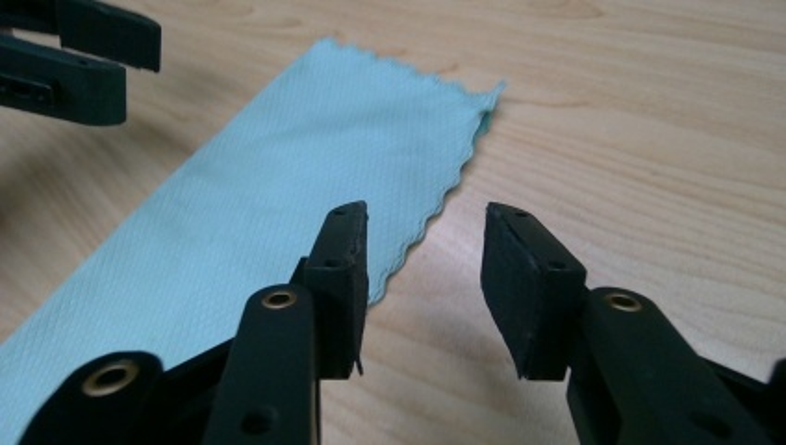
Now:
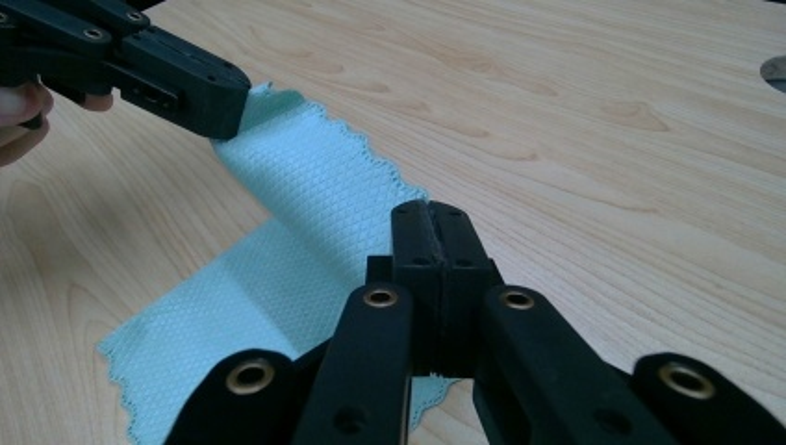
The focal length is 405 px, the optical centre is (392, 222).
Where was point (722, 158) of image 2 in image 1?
[660, 35]
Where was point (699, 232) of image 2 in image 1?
[635, 119]
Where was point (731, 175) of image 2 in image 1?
[670, 51]
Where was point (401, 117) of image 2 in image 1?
[313, 49]
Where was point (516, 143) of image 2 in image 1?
[436, 56]
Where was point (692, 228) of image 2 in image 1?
[627, 116]
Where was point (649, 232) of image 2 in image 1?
[580, 127]
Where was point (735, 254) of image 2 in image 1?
[673, 136]
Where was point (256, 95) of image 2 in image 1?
moved
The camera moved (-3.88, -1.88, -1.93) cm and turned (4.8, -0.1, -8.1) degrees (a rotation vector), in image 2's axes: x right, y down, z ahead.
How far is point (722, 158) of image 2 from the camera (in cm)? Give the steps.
Match in image 1: (660, 35)
Lens distortion: small
Corrected for the turn = (660, 35) rotated by (-4.8, 0.1, 8.1) degrees = (674, 112)
Disparity in x = 674 - 722 = -48 px
Pixels from centre = 674 - 392 = 282 px
Depth = (focal length * move right - pixels from centre * move ahead) / disparity = (405 * (-3.88) - 282 * (-1.93)) / (-48) = (-1571.4 - (-544.26)) / (-48) = -1027.14 / (-48) = 21.4 cm
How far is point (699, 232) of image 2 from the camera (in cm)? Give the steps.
Match in image 1: (635, 119)
Lens distortion: small
Corrected for the turn = (635, 119) rotated by (-4.8, 0.1, 8.1) degrees = (642, 189)
Disparity in x = 642 - 699 = -57 px
Pixels from centre = 642 - 392 = 250 px
Depth = (focal length * move right - pixels from centre * move ahead) / disparity = (405 * (-3.88) - 250 * (-1.93)) / (-57) = (-1571.4 - (-482.5)) / (-57) = -1088.9 / (-57) = 19.1 cm
